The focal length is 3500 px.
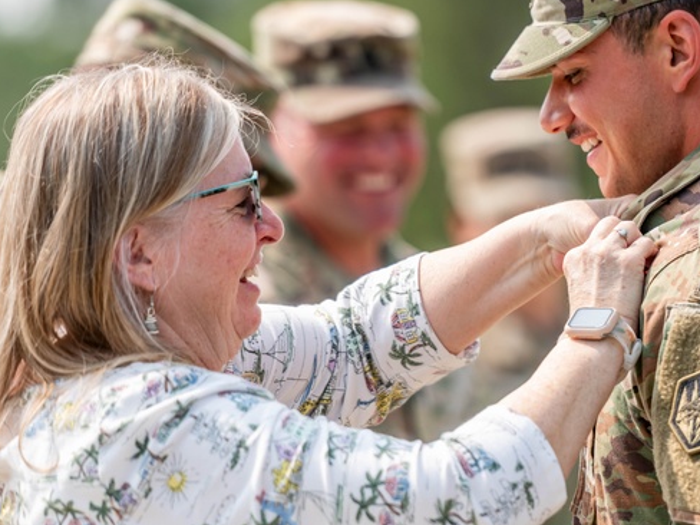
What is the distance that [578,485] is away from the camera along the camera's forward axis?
6.14 metres

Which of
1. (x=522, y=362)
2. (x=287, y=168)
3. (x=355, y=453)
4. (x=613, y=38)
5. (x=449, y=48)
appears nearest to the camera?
(x=355, y=453)

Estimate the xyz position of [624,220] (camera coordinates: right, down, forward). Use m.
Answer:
(0.47, -0.07, 5.92)

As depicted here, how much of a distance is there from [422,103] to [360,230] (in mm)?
603

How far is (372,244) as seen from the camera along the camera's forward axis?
11.1 m

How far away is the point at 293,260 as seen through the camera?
34.7 feet

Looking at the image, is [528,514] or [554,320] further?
[554,320]

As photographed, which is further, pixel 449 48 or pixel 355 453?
pixel 449 48

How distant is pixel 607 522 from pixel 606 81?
0.80m

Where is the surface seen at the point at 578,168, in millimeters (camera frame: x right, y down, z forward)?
(4043, -1661, 61686)

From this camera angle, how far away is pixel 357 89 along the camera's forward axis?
1124 cm

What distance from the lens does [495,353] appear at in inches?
529

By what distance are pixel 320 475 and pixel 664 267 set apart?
821 mm

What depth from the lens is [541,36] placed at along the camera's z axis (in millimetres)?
6117

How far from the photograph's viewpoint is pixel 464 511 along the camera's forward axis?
501cm

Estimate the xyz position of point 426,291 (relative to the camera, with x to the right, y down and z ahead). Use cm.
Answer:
(14, 6, 660)

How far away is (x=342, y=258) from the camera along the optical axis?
1097 cm

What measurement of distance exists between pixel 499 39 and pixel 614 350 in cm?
7185

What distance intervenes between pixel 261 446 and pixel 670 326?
0.72 metres

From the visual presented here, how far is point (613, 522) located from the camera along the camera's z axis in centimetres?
568

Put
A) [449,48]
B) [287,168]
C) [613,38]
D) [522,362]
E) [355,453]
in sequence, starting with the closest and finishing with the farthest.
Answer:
1. [355,453]
2. [613,38]
3. [287,168]
4. [522,362]
5. [449,48]

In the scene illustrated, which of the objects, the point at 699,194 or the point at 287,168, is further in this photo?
the point at 287,168

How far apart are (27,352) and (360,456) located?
64 centimetres
